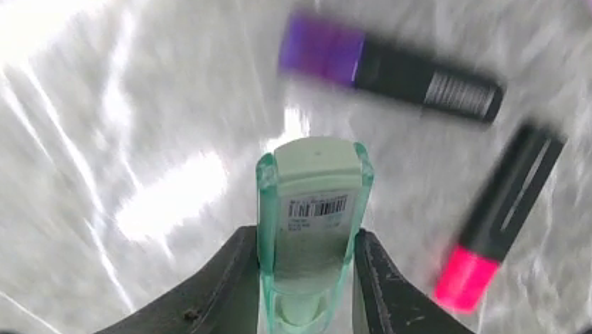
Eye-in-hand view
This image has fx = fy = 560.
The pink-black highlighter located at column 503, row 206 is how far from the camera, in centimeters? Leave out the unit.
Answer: 28.0
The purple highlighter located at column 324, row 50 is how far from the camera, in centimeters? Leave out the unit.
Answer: 23.4
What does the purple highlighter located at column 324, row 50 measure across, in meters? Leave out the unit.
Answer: 0.023
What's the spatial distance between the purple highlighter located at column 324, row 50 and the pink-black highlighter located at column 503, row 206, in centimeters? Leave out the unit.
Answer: 12.1
